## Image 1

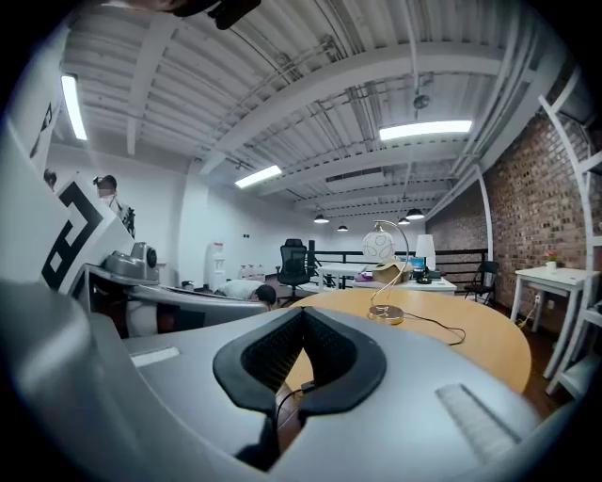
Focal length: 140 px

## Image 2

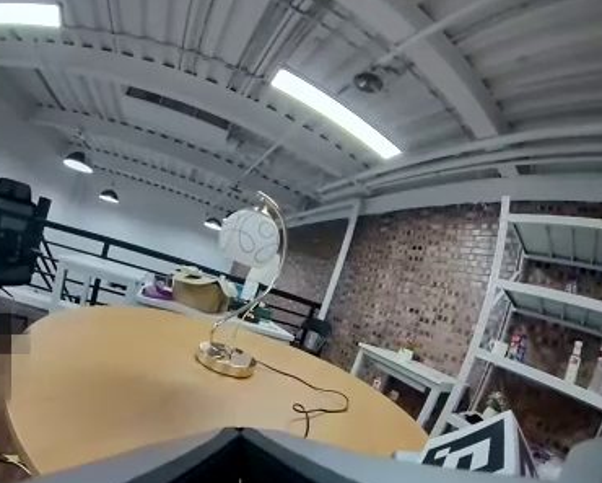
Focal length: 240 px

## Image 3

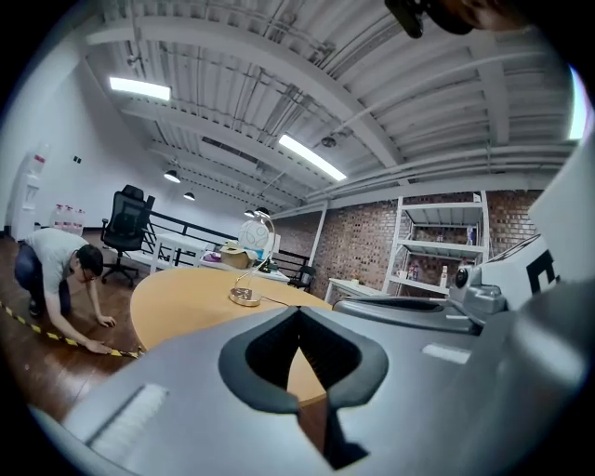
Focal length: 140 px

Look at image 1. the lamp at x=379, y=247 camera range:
1.6 feet.
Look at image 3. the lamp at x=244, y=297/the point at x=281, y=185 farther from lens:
The point at x=281, y=185.
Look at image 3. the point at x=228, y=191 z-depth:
15.8 feet.
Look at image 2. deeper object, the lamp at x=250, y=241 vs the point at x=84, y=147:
The point at x=84, y=147.
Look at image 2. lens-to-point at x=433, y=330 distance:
7.2 feet.
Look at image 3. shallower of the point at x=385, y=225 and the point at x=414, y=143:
The point at x=414, y=143.
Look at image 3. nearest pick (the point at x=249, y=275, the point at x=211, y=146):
The point at x=249, y=275.
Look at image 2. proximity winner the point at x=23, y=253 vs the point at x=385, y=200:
The point at x=23, y=253.
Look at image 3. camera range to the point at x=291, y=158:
9.6 feet.
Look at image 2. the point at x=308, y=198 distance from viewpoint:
16.7 feet.
